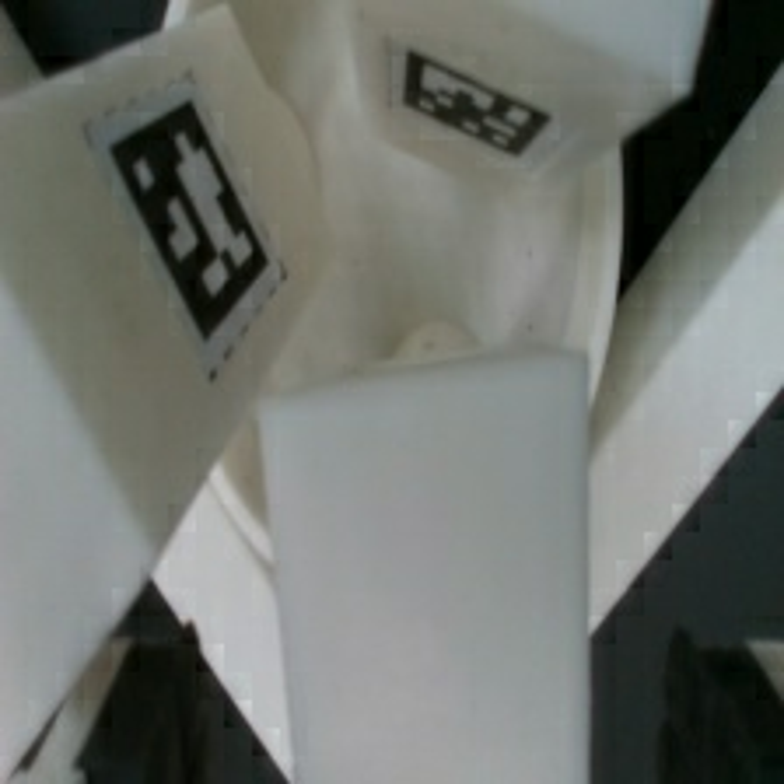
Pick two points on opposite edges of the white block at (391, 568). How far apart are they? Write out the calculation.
Physical size: about 3.4 cm
Edge pixels: (278, 568), (586, 568)
Size in the image = 586 - 278 = 308 px
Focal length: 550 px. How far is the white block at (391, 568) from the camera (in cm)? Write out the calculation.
Depth = focal length * physical size / size in the image = 550 * 3.4 / 308 = 6.1 cm
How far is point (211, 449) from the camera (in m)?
0.078
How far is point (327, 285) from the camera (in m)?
0.142
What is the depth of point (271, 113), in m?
0.117
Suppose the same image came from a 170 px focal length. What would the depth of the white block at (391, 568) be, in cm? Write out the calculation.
Depth = focal length * physical size / size in the image = 170 * 3.4 / 308 = 1.9 cm
